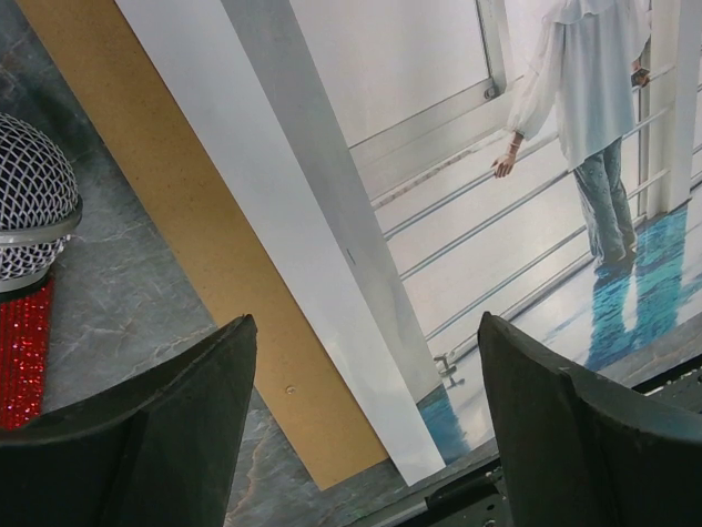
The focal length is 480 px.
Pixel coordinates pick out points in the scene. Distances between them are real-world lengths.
[request] How far are the spot at (518, 488) and the spot at (467, 188) from each other?
[reply] 0.133 metres
[request] How far are the spot at (506, 33) and the spot at (131, 81) from each other?
[reply] 0.134 metres
[request] How far are the spot at (660, 287) and the spot at (10, 270) from each other?
[reply] 0.328 metres
[request] Note to self: check how much farther the spot at (467, 188) is from the camera than the spot at (506, 33).
[reply] 0.030 metres
[request] Which one is deeper in the image, the spot at (144, 291) or the spot at (660, 287)?
[reply] the spot at (660, 287)
[request] quick q: the spot at (10, 270) under 0.1 metres from the cam?
[reply] no
[request] Guess how far the spot at (518, 488) is from the lens.
[reply] 0.109 metres
[request] Does the spot at (131, 81) lie beyond 0.071 metres of the camera?
[reply] yes
